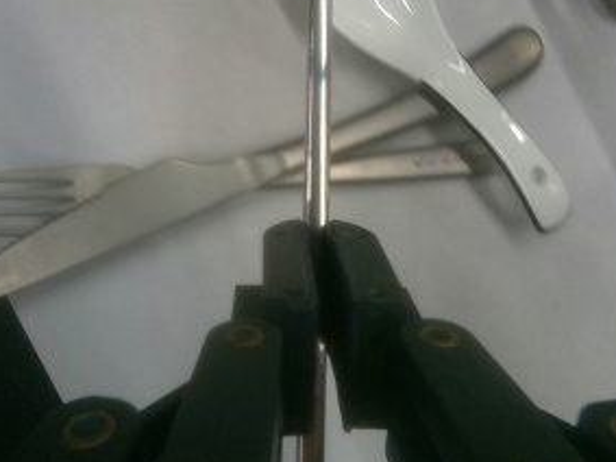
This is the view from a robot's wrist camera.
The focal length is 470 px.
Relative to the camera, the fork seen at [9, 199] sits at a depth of 0.16 m.
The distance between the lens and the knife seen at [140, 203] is 0.15 m.
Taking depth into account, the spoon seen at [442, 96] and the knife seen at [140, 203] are 0.11 m apart.
